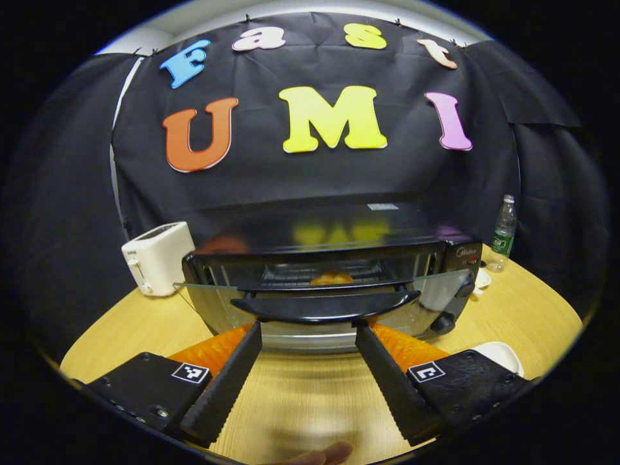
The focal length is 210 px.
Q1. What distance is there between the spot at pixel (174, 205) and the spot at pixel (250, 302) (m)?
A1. Straight line: 0.647m.

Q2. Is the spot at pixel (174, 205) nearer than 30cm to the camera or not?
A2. no

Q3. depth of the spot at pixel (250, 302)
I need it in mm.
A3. Roughly 123mm from the viewpoint.

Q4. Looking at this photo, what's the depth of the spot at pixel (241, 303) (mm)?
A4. It's about 124mm away.

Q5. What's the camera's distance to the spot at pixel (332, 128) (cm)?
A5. That's 53.7cm.

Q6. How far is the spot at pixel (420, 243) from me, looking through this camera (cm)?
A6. Approximately 16.0cm.

